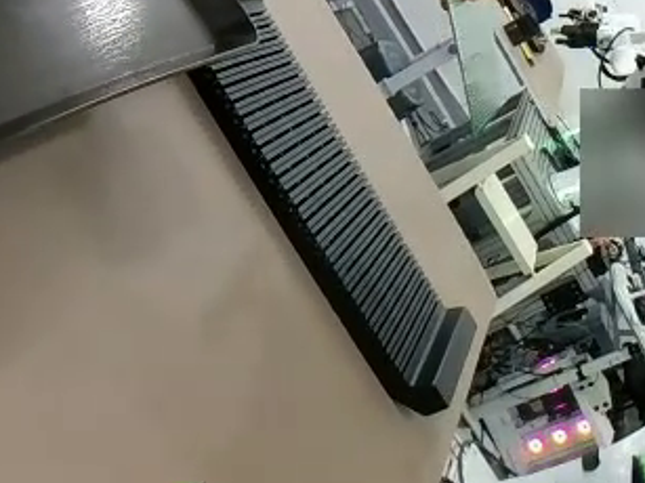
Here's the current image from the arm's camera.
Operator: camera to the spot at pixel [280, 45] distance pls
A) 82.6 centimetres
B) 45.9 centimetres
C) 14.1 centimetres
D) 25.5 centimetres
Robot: A
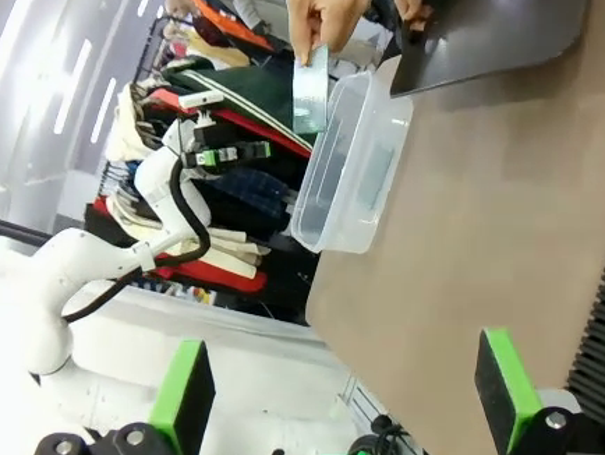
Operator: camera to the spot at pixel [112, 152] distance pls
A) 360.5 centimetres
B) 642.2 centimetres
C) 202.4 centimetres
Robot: C
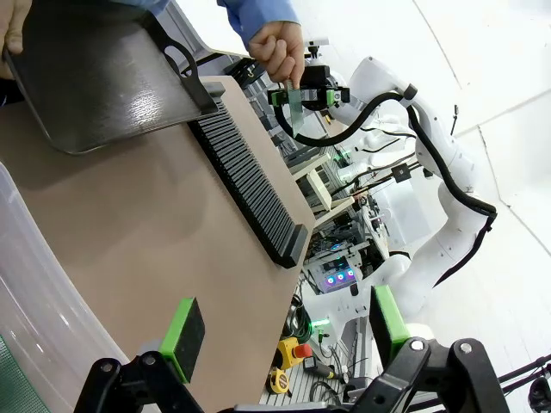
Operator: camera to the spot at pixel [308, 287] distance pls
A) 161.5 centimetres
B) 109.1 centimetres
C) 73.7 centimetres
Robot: B
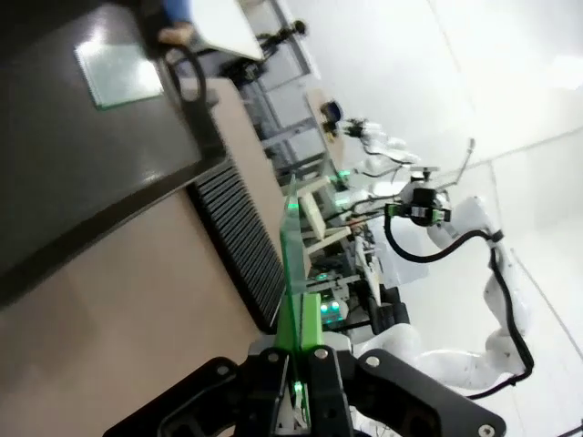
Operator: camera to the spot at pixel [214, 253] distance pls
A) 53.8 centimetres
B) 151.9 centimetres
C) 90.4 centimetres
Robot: A
